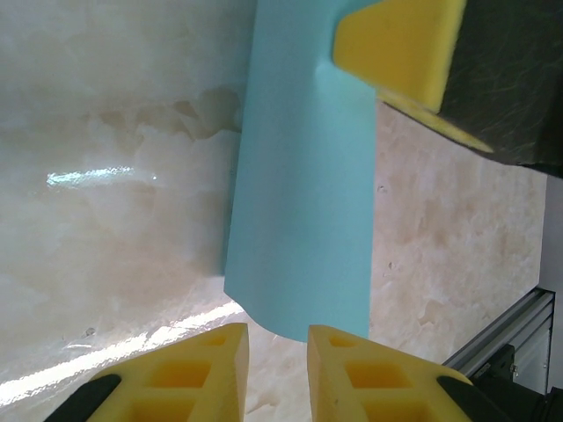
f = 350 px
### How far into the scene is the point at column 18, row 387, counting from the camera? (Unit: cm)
~15.0 cm

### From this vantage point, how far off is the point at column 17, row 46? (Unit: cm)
~13.6 cm

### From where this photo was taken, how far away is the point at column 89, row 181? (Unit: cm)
~15.8 cm

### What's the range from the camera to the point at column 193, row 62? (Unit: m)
~0.181 m

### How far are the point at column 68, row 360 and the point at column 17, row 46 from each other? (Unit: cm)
~13.8 cm

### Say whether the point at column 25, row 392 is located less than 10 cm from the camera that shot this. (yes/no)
no

